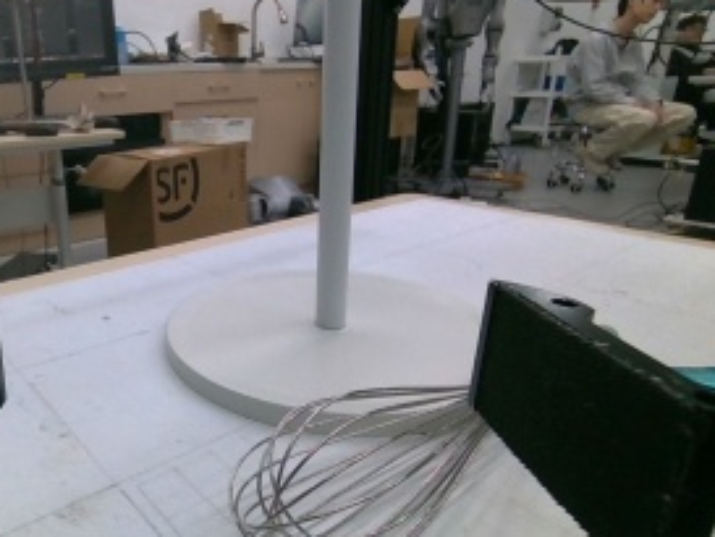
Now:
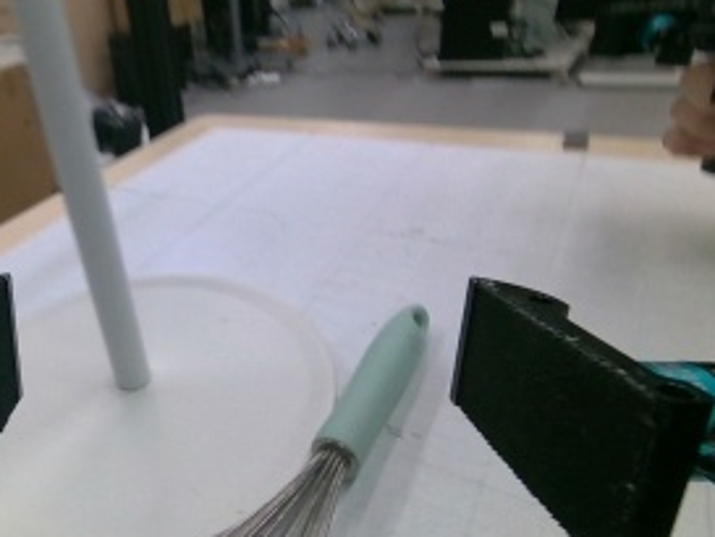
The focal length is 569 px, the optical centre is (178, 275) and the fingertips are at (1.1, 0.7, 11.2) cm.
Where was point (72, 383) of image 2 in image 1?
[275, 317]
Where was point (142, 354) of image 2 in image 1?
[344, 310]
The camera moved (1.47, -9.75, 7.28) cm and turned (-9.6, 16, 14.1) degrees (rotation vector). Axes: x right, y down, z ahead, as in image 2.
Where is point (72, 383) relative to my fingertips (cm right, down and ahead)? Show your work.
Same point in image 1: (275, 317)
Lens distortion: small
With the camera's turn undone = (275, 317) rotated by (9.6, -16, -14.1) degrees = (112, 217)
Disparity in y = 217 - 383 = -166 px
Pixels from centre = 217 - 275 = -58 px
Depth = (focal length * move down - pixels from centre * move ahead) / disparity = (569 * (-9.75) - (-58) * 7.28) / (-166) = (-5547.75 - (-422.24)) / (-166) = -5125.51 / (-166) = 30.9 cm
Right of the camera = (x - centre x) * depth / focal length = (72 - 178) * 30.9 / 569 = -5.8 cm
Down from the camera = (y - centre y) * depth / focal length = (383 - 275) * 30.9 / 569 = 5.9 cm
From the fingertips = (right, down, depth) - fingertips = (-5.8, 5.9, 30.9) - (1.1, 0.7, 11.2) = (-6.9, 5.2, 19.7) cm
Between the fingers? no
